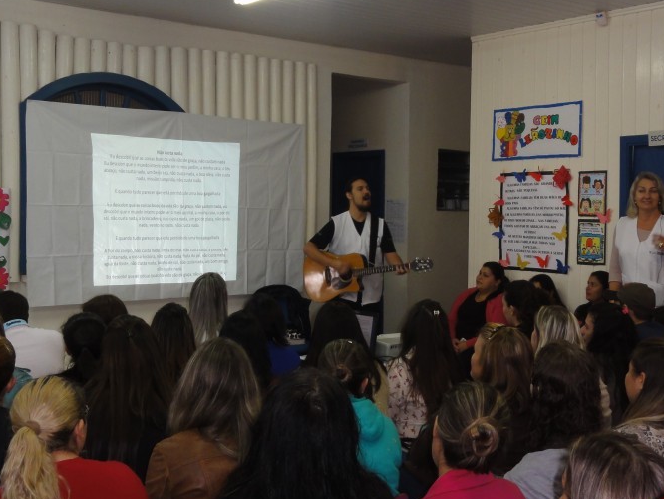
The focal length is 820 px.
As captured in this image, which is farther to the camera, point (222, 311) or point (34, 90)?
point (34, 90)

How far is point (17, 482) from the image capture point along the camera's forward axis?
1646mm

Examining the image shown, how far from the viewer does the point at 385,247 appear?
21.2 feet

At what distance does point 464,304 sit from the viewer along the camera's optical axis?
5.84 m

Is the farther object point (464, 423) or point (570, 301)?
point (570, 301)

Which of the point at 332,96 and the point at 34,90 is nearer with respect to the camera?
the point at 34,90

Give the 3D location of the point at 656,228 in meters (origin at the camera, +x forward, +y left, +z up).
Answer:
(5.14, -2.05, 0.14)

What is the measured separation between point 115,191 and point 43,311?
1.03 metres

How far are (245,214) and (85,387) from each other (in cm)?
428

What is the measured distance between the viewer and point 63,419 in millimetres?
1897

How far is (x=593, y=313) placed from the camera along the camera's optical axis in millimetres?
3651

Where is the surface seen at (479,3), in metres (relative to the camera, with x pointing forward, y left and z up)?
(5.73, -1.03, 1.73)

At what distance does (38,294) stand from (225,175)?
1.79 m

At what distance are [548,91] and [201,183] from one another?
2.83 metres

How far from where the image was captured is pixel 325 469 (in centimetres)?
151

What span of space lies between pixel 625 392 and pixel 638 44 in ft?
10.6

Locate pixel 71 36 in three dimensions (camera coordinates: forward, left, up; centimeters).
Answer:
(590, 188, 153)

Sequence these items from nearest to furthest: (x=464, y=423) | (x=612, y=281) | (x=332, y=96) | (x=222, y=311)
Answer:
(x=464, y=423), (x=222, y=311), (x=612, y=281), (x=332, y=96)

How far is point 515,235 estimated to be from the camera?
6.58 meters

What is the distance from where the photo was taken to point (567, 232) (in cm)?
621

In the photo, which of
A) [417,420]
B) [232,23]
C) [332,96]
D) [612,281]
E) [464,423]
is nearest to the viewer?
[464,423]

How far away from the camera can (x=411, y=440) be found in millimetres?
3294

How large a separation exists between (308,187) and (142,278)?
5.75 ft
